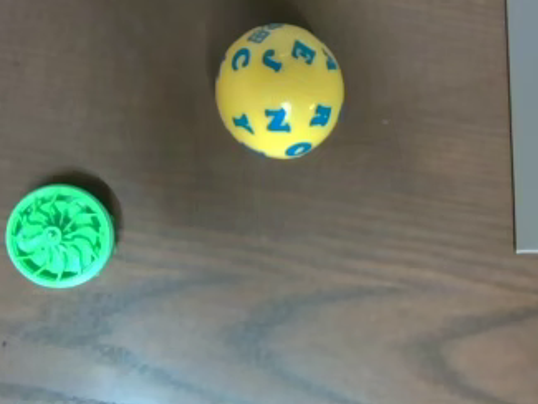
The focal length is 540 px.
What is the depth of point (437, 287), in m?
0.327
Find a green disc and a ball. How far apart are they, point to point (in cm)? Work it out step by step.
Green disc: at (58, 230), depth ≈ 26.6 cm
Ball: at (278, 83), depth ≈ 24.7 cm
Gap in the image plane ≈ 12.8 cm
Depth gap = 26.6 - 24.7 = 1.9 cm
Total distance = sqrt(gap in the image plane^2 + depth gap^2) = sqrt(12.8^2 + 1.9^2) = 12.9 cm
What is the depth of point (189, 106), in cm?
30.3
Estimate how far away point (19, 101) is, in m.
0.288
